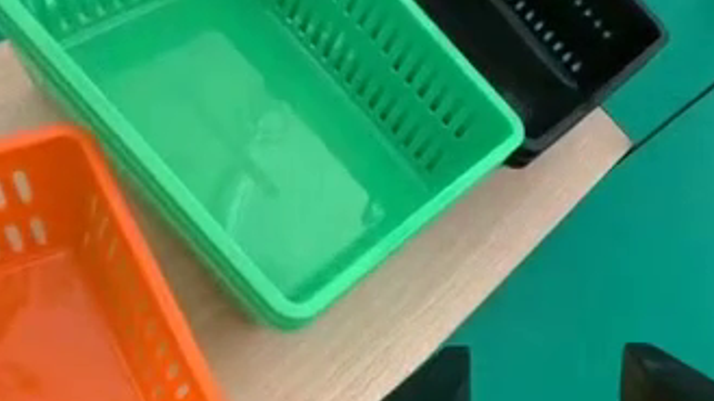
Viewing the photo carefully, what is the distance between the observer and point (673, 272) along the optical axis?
37.7 centimetres

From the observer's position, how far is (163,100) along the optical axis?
299 millimetres

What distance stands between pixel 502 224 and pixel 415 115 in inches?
2.54

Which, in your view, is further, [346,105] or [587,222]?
[587,222]

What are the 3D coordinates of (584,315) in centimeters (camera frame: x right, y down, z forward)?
(11.8, 6.0, 34.9)

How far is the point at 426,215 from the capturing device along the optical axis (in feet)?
0.768

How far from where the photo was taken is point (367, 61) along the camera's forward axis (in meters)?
0.307

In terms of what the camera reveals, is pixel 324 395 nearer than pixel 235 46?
Yes

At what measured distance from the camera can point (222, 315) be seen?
26.7cm

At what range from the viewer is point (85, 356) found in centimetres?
25.0

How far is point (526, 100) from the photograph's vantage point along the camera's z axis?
357 millimetres

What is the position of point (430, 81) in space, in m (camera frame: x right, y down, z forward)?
(0.031, -0.048, 0.286)

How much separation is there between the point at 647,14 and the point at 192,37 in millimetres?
212

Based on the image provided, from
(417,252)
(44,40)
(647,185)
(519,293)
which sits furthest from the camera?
(647,185)

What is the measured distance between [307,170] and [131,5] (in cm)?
9.7

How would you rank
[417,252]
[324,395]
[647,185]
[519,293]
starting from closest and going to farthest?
[324,395]
[417,252]
[519,293]
[647,185]

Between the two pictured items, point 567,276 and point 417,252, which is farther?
point 567,276

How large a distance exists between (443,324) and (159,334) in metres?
0.118

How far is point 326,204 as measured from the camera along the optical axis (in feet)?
0.976

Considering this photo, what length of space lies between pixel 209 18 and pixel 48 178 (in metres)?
0.116

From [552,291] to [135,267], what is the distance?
21.3cm

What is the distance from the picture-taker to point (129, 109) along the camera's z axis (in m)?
0.294

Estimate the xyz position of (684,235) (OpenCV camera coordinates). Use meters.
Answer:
(0.195, 0.020, 0.392)
